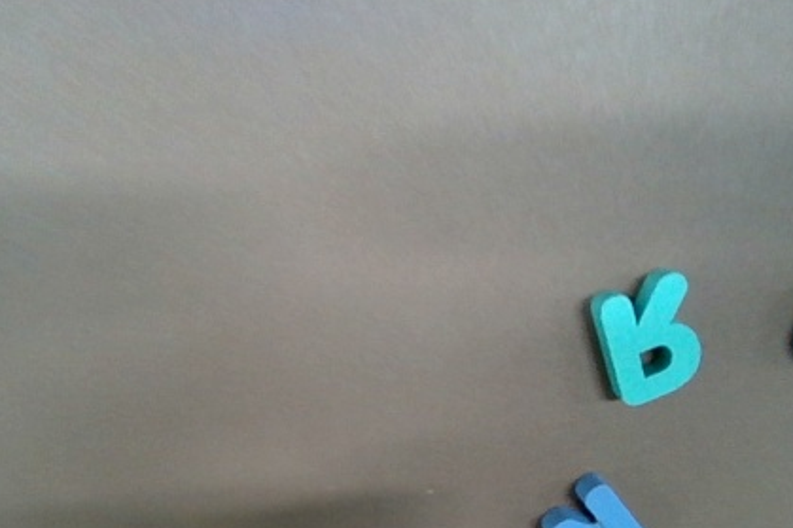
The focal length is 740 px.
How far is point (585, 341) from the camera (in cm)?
20.7
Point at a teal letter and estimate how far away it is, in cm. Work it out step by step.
Position in the image: (640, 328)
Edge pixels: (637, 293), (665, 393)
Apparent size = √((665 - 637)² + (393 - 293)²) = 104 px
True size ≈ 3.0 cm
Depth = focal length · true size / apparent size = 740 · 3.0 / 104 = 21.3 cm
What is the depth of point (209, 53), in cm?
16.9
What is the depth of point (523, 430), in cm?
21.3
